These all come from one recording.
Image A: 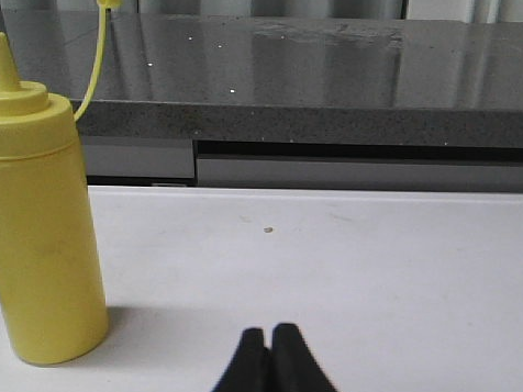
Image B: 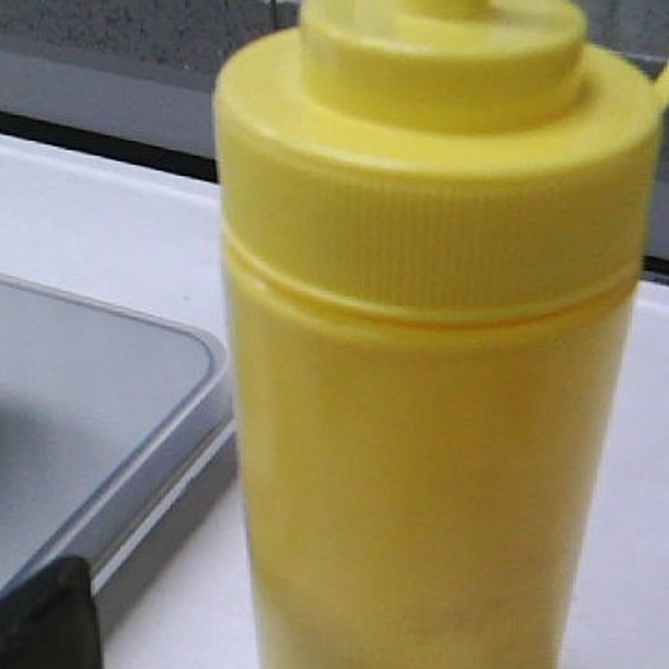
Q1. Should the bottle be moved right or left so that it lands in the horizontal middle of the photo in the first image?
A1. right

